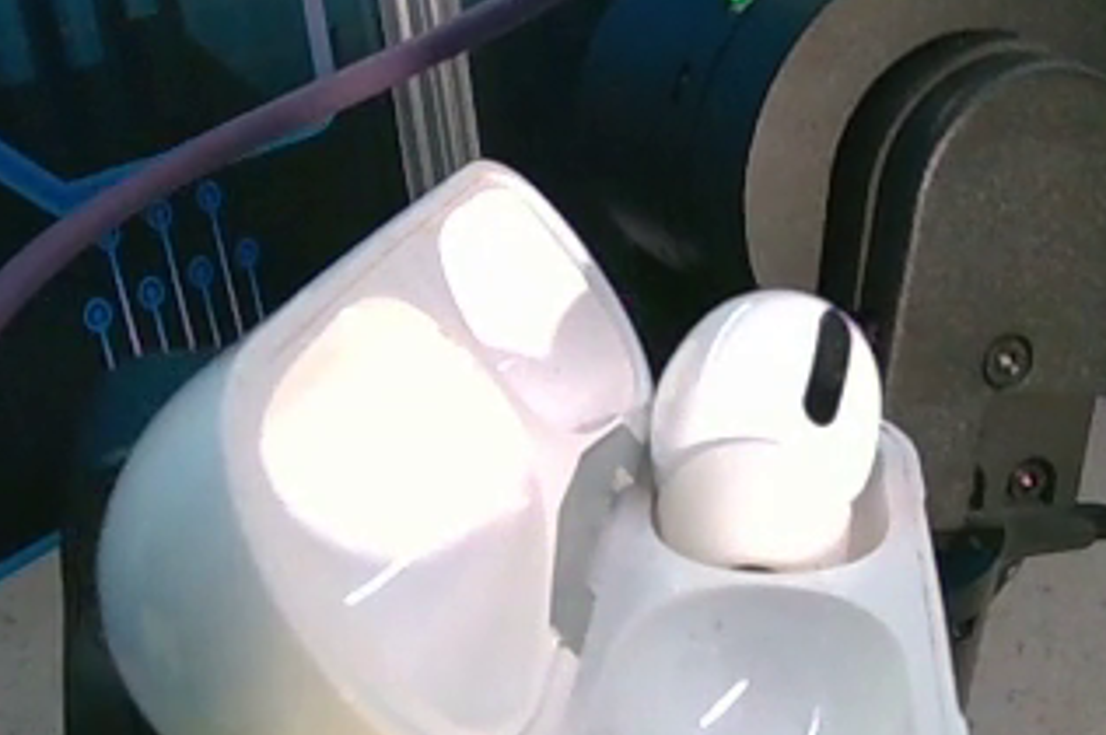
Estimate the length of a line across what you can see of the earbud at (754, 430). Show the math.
Real size ≈ 1.4 cm
Opposite edges: (652, 430), (876, 430)
Apparent size = 876 - 652 = 224 px
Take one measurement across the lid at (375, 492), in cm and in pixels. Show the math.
Real size ≈ 2.1 cm
Opposite edges: (246, 341), (557, 706)
Apparent size = sqrt((557 - 246)^2 + (706 - 341)^2) = 480 px
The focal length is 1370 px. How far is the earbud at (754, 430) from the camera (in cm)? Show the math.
Distance from the camera = focal length * real size / apparent size = 1370 * 1.4 / 224 = 8.6 cm
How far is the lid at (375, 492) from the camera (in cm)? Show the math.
Distance from the camera = focal length * real size / apparent size = 1370 * 2.1 / 480 = 6.0 cm
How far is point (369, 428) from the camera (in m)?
0.062
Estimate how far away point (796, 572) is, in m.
0.078
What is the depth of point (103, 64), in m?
0.707
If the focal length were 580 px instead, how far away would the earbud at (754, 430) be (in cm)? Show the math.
Distance from the camera = focal length * real size / apparent size = 580 * 1.4 / 224 = 3.6 cm
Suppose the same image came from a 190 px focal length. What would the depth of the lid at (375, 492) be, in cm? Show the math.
Distance from the camera = focal length * real size / apparent size = 190 * 2.1 / 480 = 0.8 cm
